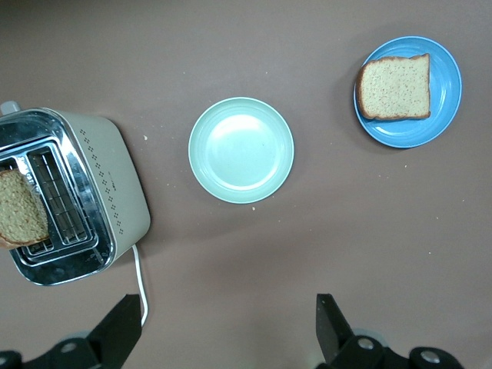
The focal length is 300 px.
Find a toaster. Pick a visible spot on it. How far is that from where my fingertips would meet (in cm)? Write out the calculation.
Where the fingertips would meet: pixel (229, 300), depth ~ 16.4 cm
Toaster: pixel (72, 157), depth ~ 40.6 cm
Forward = object depth - fingertip depth = 40.6 - 16.4 = 24.2 cm
Right of the fingertips ~ -23.1 cm
Down from the fingertips ~ -10.4 cm
Straight-line distance = sqrt(forward**2 + right**2 + down**2) = sqrt(24.2**2 + (-23.1)**2 + (-10.4)**2) = 35.0 cm
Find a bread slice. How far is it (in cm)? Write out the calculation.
Location: (392, 88)
Edge pixels: (391, 57), (395, 119)
Size in pixels = sqrt((395 - 391)**2 + (119 - 57)**2) = 62 px
True size ~ 10.9 cm
Distance = focal length * true size / size in pixels = 300 * 10.9 / 62 = 52.7 cm
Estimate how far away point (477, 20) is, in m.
0.545
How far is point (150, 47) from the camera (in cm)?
55.4
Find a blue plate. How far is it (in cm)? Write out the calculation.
Location: (241, 142)
Edge pixels: (241, 97), (241, 203)
Size in pixels = 203 - 97 = 106 px
True size ~ 20.1 cm
Distance = focal length * true size / size in pixels = 300 * 20.1 / 106 = 56.9 cm
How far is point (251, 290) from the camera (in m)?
0.631
